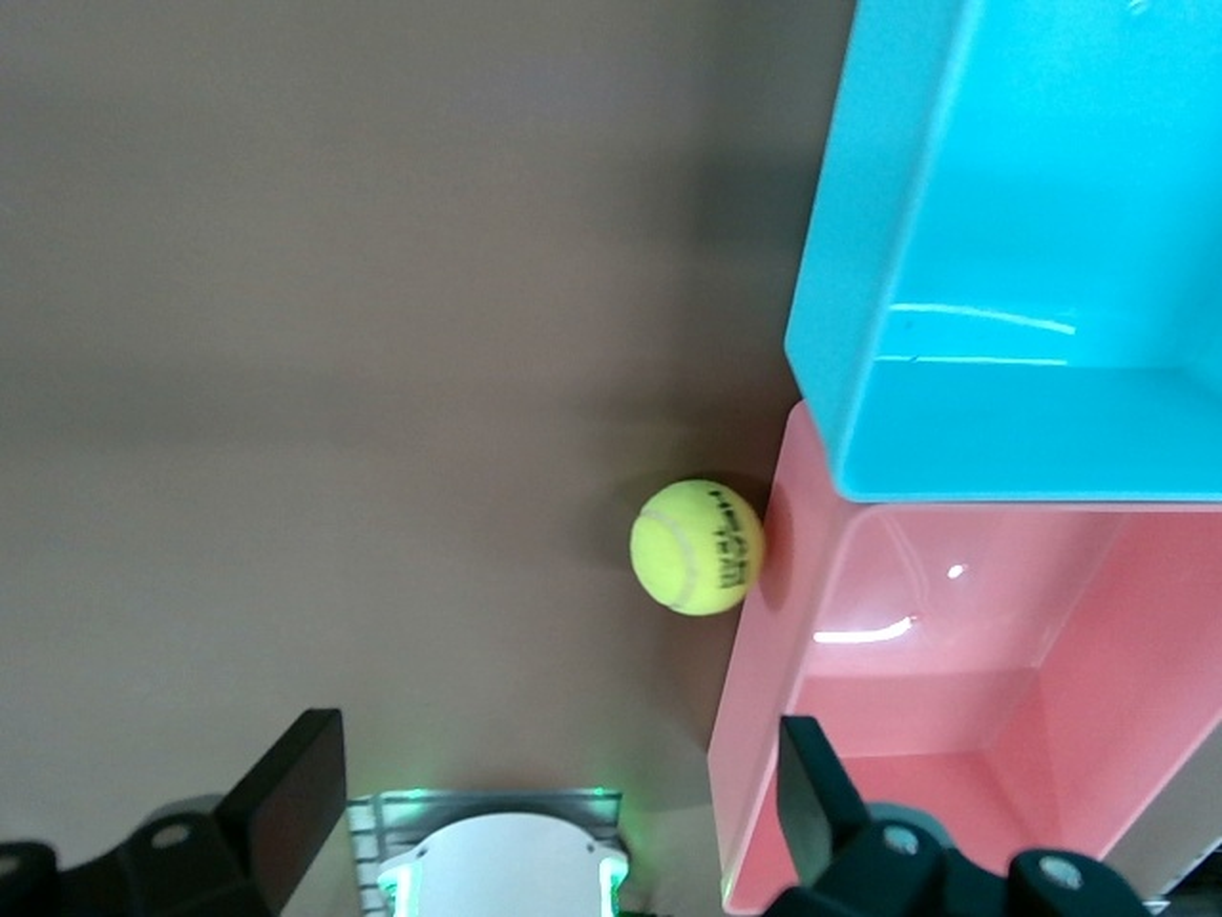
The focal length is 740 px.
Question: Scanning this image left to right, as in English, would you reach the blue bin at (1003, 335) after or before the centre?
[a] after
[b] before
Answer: a

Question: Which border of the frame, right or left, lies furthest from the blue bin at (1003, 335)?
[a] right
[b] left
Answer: b

